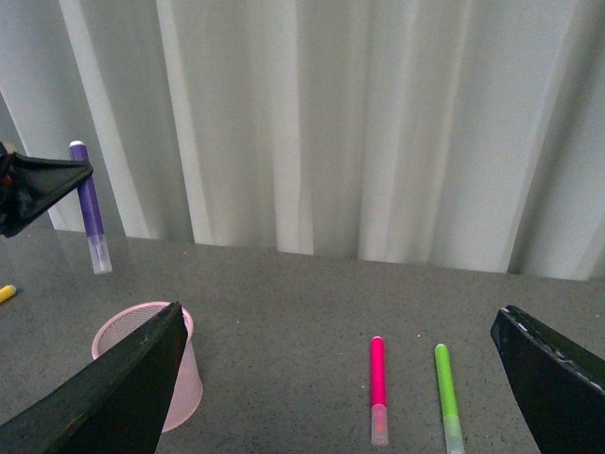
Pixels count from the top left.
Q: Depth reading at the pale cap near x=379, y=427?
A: Approximately 36.8 centimeters
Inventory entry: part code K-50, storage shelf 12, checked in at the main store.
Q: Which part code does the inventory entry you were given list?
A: The inventory entry lists part code K-50.
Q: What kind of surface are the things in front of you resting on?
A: A dark grey, flat tabletop
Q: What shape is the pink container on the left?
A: A round, cylindrical cup
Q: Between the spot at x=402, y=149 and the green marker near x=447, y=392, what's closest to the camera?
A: The green marker near x=447, y=392
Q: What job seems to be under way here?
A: Putting markers into a cup
